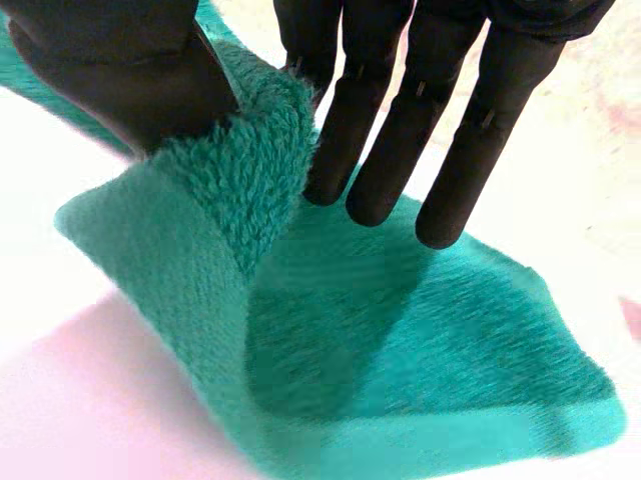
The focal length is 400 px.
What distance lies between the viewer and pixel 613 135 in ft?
1.739

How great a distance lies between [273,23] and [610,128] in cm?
55.2

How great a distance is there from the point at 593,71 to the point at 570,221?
207mm

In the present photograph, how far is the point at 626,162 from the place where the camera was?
1.746ft

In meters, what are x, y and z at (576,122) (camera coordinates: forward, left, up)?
(0.543, -0.361, 0.159)

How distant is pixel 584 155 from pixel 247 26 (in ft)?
1.946

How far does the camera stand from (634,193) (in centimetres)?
53.8

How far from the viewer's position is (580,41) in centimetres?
51.6

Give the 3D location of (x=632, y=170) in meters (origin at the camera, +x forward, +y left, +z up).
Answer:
(0.532, -0.430, 0.090)

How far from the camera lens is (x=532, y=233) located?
15.68 inches

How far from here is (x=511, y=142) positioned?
1.920 feet

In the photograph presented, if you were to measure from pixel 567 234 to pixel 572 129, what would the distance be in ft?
0.535

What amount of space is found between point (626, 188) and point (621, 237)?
71 mm

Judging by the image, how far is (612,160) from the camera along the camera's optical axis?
0.538 m

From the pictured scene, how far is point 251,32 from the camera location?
70.1 centimetres

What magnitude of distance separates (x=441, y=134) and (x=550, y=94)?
0.155m

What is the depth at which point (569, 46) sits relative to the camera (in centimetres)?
52.2

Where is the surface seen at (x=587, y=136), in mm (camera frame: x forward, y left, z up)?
(543, -376, 140)
